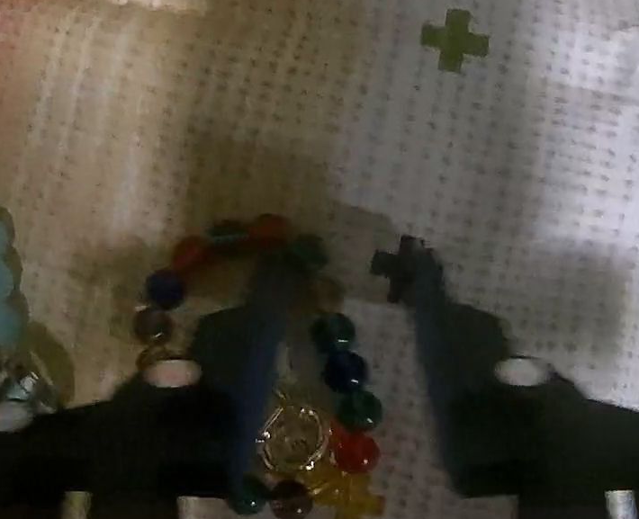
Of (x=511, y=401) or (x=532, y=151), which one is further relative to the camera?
(x=532, y=151)

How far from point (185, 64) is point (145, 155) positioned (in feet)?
0.079

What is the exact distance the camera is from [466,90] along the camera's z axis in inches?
4.79

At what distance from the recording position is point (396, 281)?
0.121 m

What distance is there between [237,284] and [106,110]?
5.3 cm

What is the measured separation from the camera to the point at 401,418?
0.117 m

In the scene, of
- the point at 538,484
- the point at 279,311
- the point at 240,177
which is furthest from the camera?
the point at 240,177

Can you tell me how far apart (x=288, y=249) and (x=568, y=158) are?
0.068m

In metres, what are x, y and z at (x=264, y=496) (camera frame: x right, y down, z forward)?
(-0.013, 0.054, 0.116)

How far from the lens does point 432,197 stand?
12.1cm

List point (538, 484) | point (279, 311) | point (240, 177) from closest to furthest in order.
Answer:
point (538, 484) → point (279, 311) → point (240, 177)

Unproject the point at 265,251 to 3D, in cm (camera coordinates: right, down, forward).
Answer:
(-1.2, -0.2, 12.2)

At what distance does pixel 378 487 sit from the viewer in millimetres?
116

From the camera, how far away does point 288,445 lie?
11.8 cm

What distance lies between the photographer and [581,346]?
116mm

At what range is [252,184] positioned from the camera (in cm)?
12.4

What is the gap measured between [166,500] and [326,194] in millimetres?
77

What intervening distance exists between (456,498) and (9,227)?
0.123 metres

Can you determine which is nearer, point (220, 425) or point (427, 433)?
point (220, 425)

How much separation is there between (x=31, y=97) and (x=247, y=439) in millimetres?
102

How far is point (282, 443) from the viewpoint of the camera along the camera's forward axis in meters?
0.118

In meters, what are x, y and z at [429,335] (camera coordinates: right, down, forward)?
(0.019, 0.014, 0.096)
